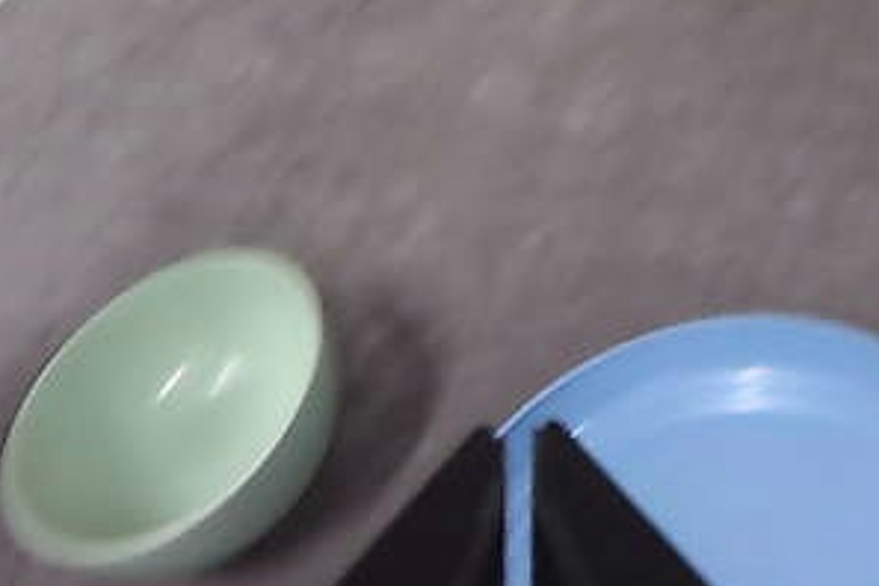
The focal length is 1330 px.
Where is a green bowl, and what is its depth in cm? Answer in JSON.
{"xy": [170, 433], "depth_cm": 56.4}
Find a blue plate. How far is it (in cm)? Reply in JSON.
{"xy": [839, 486], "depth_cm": 42.3}
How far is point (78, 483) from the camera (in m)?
0.541
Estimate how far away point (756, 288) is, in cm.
49.6
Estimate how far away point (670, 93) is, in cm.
59.1
